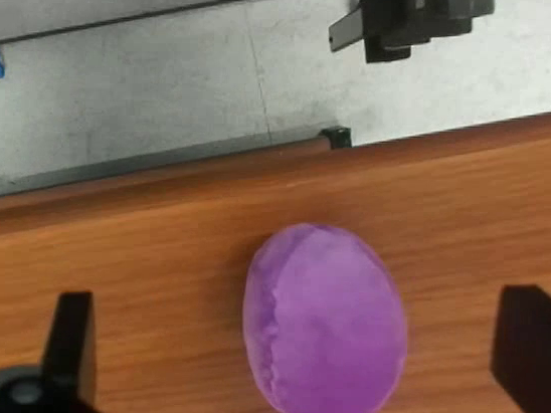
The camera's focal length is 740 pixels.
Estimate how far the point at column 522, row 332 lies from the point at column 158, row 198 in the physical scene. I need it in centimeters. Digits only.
17
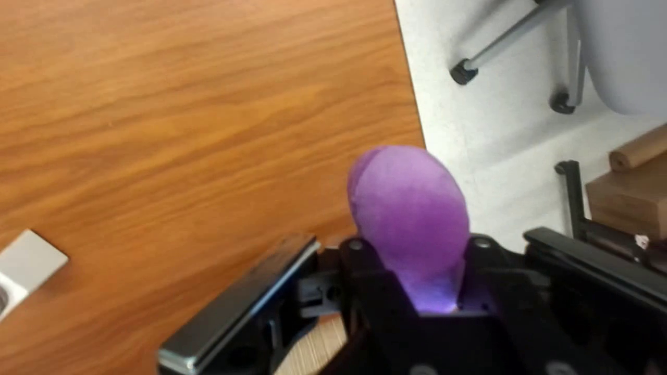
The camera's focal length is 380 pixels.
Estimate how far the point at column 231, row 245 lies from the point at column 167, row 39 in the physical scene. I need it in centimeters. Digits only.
17
